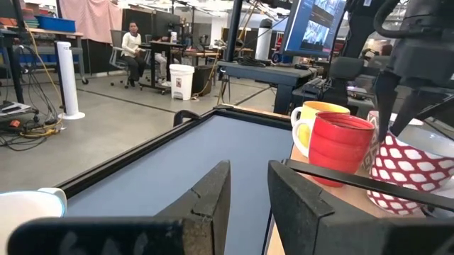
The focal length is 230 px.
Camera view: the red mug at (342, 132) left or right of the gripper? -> My answer: right.
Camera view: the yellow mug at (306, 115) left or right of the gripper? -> My answer: right.
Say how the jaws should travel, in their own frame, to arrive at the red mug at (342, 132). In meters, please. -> In the end effector's own frame, reaching the red mug at (342, 132) takes a move of 0.158 meters right, 0.064 meters down and 0.222 meters forward.
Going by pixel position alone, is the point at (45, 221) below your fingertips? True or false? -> True.
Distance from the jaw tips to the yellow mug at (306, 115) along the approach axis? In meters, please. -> That'd be 0.322 meters.
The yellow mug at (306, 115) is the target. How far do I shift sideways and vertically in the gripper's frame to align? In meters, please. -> Move the gripper 0.136 meters right and 0.069 meters down.
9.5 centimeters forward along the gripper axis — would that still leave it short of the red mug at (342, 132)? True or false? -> True
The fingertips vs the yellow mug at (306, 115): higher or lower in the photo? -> In the photo, the fingertips appear lower than the yellow mug at (306, 115).
